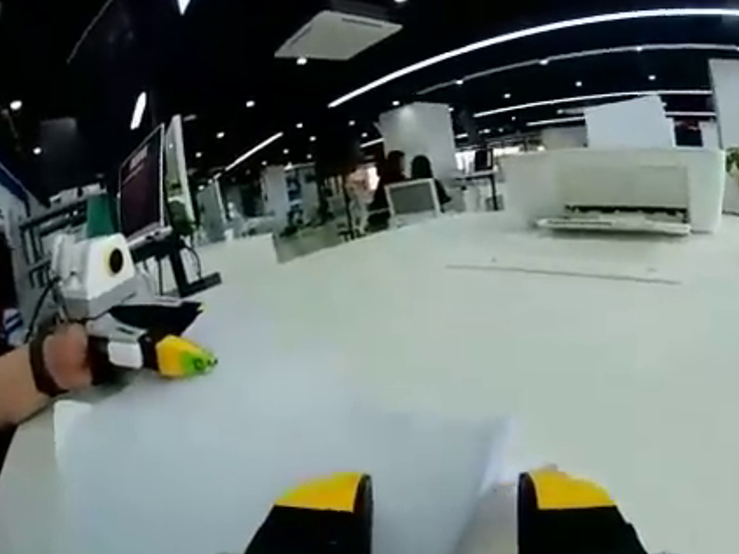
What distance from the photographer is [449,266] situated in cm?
47.7

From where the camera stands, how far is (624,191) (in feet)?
1.731

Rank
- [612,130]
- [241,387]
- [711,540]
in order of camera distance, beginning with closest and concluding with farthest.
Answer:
[711,540] < [241,387] < [612,130]

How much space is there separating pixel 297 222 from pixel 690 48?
6347 mm

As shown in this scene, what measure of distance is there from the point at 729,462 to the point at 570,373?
0.105 meters

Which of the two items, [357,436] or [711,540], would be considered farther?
[357,436]

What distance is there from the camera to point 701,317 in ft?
0.613

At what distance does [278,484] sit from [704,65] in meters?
6.792

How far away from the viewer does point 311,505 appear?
0.085m

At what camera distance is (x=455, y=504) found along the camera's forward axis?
112 millimetres

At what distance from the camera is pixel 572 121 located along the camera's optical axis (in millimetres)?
4878

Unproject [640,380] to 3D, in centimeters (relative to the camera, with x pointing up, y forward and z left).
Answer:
(-5.3, 14.8, -13.9)

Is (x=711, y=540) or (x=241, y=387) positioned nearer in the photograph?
(x=711, y=540)

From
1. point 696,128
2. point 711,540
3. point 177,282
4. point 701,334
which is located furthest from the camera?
point 696,128

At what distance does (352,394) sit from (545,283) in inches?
9.19

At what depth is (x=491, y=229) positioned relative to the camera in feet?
2.447

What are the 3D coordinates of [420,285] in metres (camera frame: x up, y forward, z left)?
(-0.010, 0.414, -0.057)

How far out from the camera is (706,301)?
0.677 feet

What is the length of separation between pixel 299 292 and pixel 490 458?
1.314ft

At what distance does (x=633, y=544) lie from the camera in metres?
0.047

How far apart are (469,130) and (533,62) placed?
156.8cm

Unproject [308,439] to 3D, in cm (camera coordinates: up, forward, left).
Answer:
(-8.0, 17.2, 3.4)

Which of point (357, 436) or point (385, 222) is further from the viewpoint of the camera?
point (385, 222)
